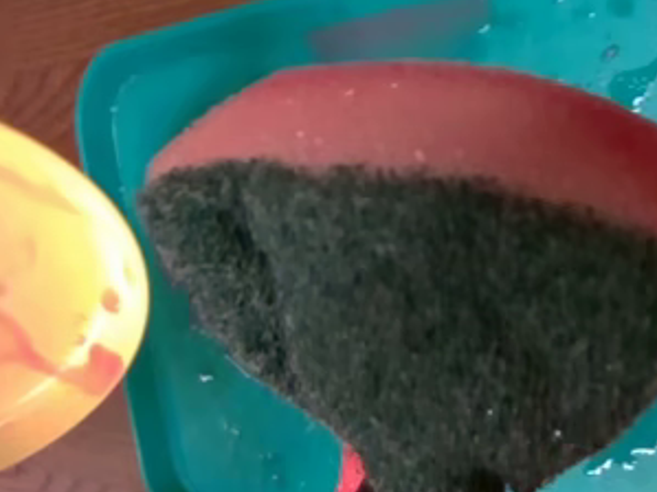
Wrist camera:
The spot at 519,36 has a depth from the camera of 11.5 inches.
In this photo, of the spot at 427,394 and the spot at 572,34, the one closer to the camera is the spot at 427,394.
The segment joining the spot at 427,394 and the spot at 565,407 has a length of 0.5 inches.
